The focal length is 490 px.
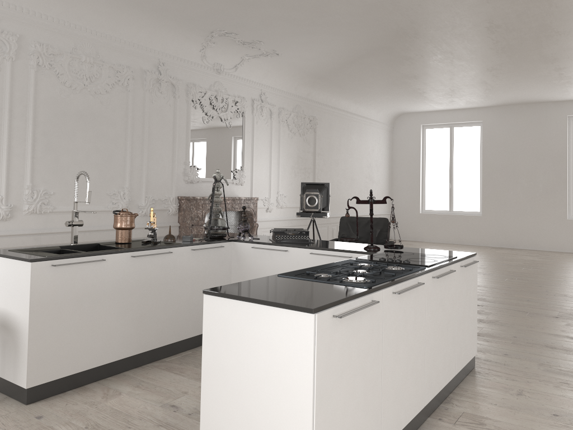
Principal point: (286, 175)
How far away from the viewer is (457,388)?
3.42 metres

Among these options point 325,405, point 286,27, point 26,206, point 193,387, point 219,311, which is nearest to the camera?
point 325,405

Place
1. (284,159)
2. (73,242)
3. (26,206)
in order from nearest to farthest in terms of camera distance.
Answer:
(73,242) → (26,206) → (284,159)

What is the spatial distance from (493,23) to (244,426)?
6.77m

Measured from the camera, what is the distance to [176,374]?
3.57 m

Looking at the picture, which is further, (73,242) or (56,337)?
(73,242)

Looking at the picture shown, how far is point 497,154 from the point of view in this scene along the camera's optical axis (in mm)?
13440

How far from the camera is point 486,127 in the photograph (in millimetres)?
13634

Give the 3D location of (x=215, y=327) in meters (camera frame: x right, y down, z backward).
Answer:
(-0.31, 0.67, -2.16)

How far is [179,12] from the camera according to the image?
6.90 meters

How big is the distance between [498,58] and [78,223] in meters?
7.78

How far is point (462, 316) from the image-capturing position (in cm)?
353

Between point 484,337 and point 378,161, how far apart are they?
9872 mm

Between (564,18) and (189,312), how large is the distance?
6311mm

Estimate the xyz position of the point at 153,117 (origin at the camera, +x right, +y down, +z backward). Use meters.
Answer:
(-2.03, -0.88, -7.54)

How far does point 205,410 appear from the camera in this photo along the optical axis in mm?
2170

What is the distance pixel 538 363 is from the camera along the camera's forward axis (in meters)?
3.98

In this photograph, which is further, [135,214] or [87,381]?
[135,214]

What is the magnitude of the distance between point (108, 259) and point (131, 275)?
9.4 inches

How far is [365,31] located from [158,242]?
4947 millimetres

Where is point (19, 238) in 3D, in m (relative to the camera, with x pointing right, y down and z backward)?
(-3.16, 0.75, -5.85)

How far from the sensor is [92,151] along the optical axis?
263 inches

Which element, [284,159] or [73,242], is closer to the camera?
[73,242]
